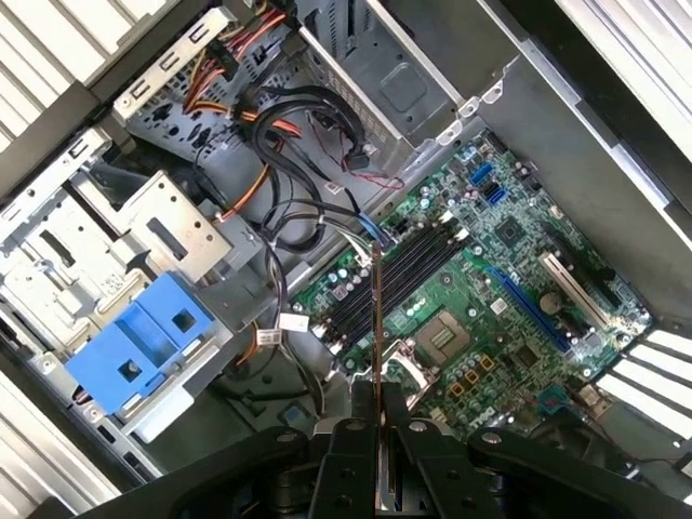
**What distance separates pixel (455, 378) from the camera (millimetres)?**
Its depth is about 396 mm.

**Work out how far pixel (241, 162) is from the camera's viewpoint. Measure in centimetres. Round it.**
39 cm or so.

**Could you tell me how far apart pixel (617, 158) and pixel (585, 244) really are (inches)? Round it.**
7 in or so.

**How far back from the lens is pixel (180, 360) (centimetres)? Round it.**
It's 25 cm away.

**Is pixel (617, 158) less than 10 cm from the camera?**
No

